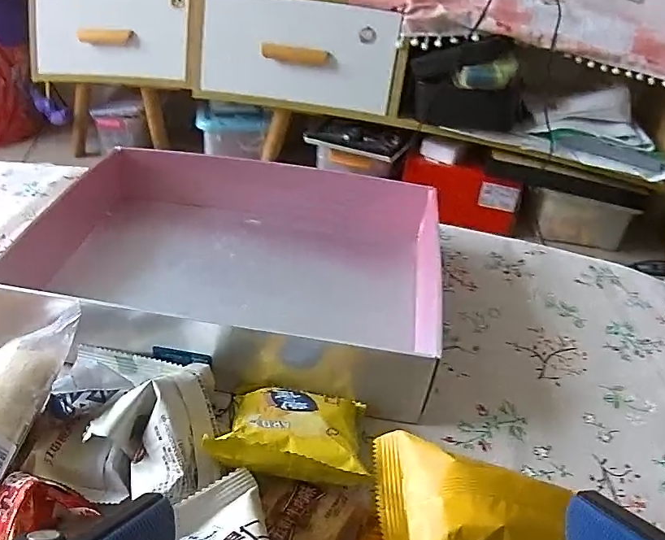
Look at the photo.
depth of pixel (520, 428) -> 12.4 in.
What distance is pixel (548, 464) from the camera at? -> 11.6 in.
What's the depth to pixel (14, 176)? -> 20.3 in.
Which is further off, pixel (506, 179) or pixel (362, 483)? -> Pixel (506, 179).
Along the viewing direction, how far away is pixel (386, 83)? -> 42.3 in.
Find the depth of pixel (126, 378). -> 10.0 in.
